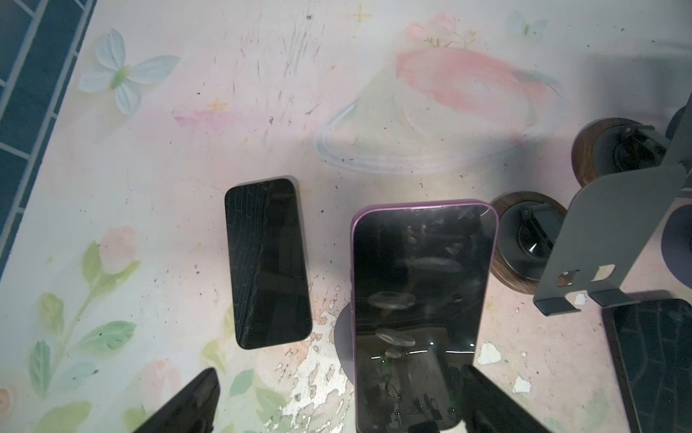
If this camera image were flipped horizontally twice, which side of the purple-edged phone at (421,247) would the black phone at (272,314) be on: left or right? Left.
Of the gripper's right or left sides in the wrist camera view, which one has the purple-edged phone at (421,247)? Right.
